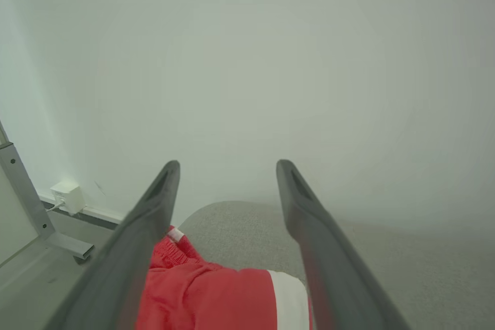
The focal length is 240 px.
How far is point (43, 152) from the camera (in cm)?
80.1
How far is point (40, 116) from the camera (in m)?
0.739
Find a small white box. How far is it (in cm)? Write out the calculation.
Position in the image: (67, 192)
Edges: (61, 181), (76, 212)
Apparent size = sqrt((76 - 61)^2 + (212 - 181)^2) = 34 px
Real size: about 11.8 cm
Depth = focal length * real size / apparent size = 240 * 11.8 / 34 = 83.3 cm
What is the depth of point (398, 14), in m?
0.345
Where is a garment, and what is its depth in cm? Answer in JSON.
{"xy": [202, 295], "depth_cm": 20.6}
